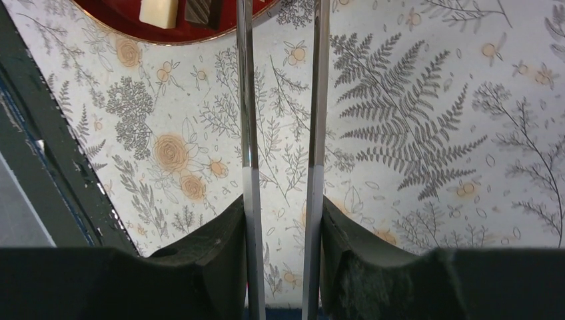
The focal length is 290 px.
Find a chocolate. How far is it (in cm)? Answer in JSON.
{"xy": [206, 16], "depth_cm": 23.0}
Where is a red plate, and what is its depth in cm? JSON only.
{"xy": [120, 23], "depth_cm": 25.3}
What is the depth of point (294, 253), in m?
0.29
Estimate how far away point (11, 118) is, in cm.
33.6
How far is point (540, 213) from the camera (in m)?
0.23
